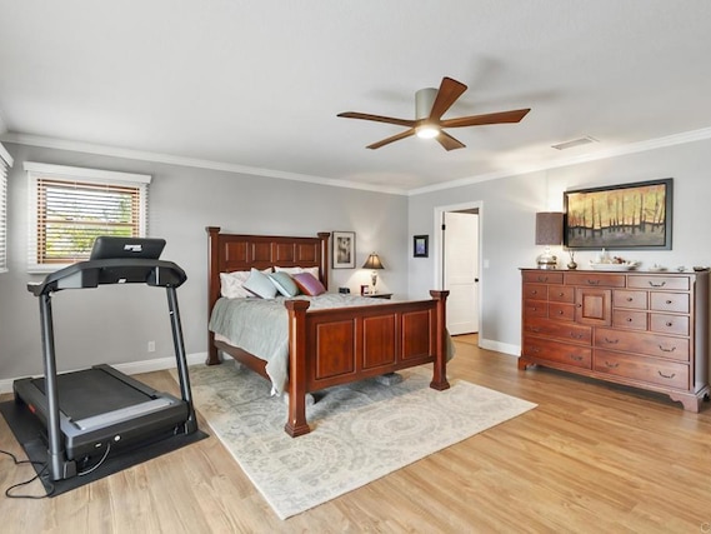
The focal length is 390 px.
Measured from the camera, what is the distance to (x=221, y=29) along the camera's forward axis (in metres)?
2.09

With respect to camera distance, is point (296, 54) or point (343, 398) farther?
point (343, 398)

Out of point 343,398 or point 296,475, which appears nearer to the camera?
point 296,475

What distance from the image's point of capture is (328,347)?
3.15 meters

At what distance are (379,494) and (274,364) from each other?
1192 millimetres

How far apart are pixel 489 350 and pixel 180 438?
163 inches

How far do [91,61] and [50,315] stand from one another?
161 centimetres

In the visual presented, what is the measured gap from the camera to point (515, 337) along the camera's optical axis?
17.2ft

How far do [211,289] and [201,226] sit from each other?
0.77 m

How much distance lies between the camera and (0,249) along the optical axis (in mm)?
3445

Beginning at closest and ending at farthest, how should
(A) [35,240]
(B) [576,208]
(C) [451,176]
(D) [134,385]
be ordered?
(D) [134,385] → (A) [35,240] → (B) [576,208] → (C) [451,176]

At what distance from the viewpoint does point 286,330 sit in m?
3.09

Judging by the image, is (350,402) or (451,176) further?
(451,176)

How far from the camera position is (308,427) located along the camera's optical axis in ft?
9.59

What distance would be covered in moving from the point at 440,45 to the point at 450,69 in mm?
293

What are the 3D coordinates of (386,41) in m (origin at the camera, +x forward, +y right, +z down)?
(2.21, 0.17, -1.26)

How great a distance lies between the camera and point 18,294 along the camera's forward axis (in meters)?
3.74

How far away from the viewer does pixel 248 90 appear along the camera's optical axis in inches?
112

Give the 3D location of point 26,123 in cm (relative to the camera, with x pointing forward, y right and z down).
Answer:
(346, -292, -128)

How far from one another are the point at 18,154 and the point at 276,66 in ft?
9.97

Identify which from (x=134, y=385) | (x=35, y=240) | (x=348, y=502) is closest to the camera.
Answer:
(x=348, y=502)

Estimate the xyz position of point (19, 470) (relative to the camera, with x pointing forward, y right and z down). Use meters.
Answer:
(2.36, -2.04, 1.24)

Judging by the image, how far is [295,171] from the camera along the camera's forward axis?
5.38m
